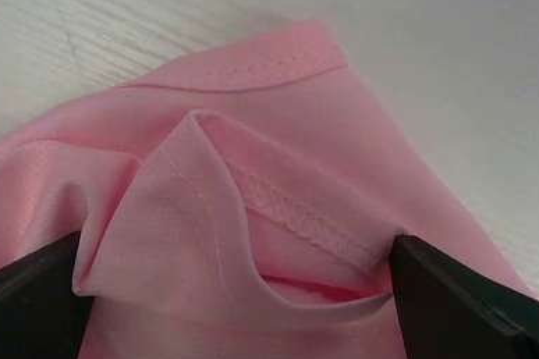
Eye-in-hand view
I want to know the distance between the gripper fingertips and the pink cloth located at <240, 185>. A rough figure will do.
About 0.02 meters.
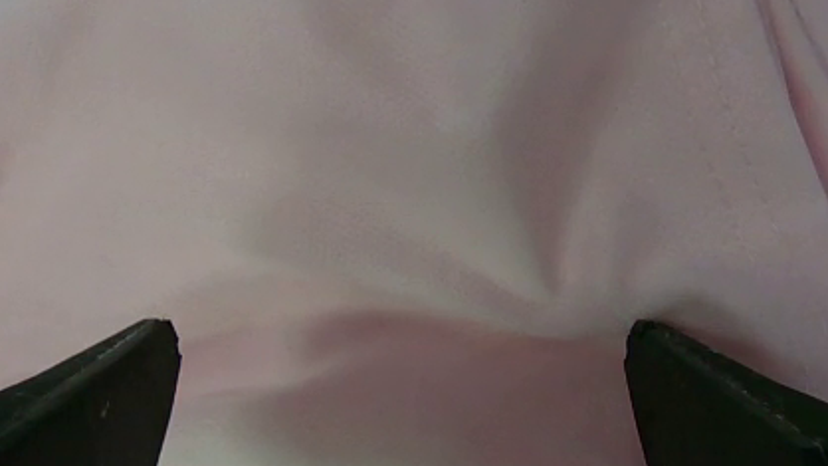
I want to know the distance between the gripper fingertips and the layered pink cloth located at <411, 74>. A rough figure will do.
About 0.05 meters.
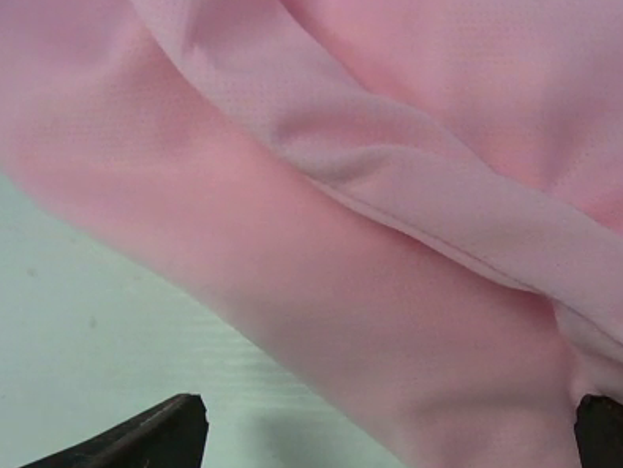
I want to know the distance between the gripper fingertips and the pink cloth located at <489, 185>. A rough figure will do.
About 0.06 meters.
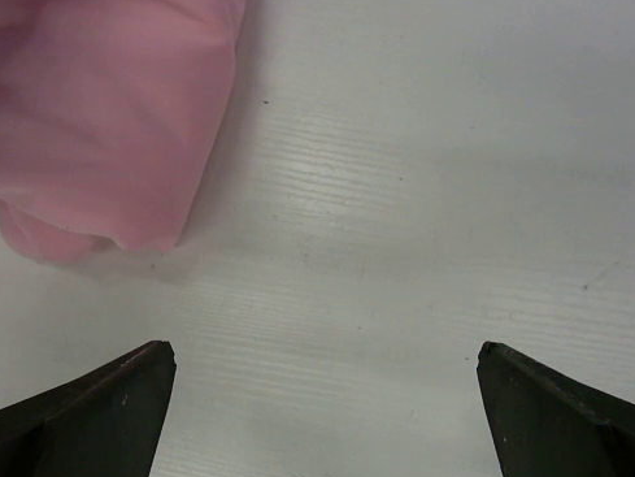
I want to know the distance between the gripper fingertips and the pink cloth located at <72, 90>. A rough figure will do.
About 0.15 meters.
